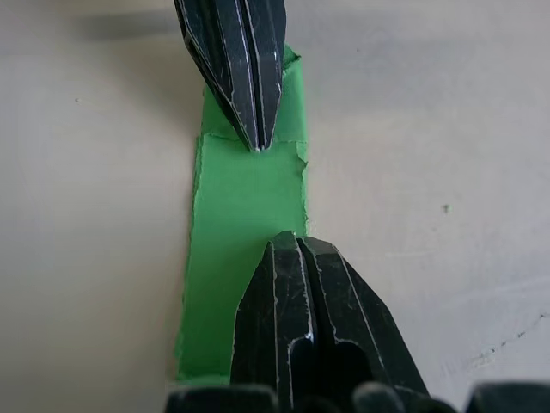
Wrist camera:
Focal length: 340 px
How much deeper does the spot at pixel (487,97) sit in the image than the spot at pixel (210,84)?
From the viewpoint, the spot at pixel (487,97) is farther than the spot at pixel (210,84) by approximately 2.4 centimeters.

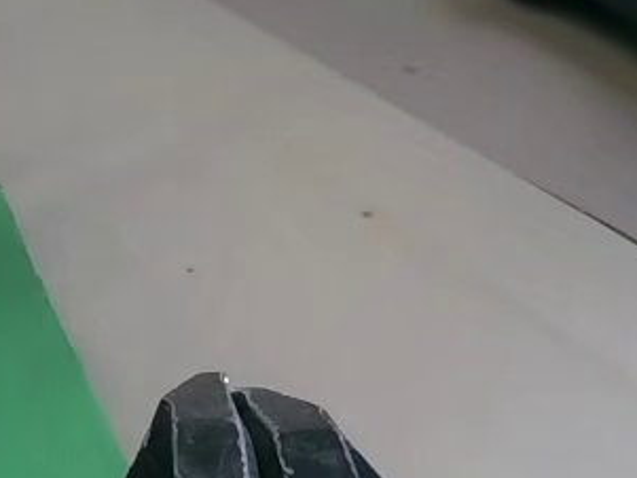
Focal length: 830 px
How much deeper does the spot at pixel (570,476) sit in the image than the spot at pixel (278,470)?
From the viewpoint, the spot at pixel (570,476) is farther than the spot at pixel (278,470) by approximately 12.5 centimeters.

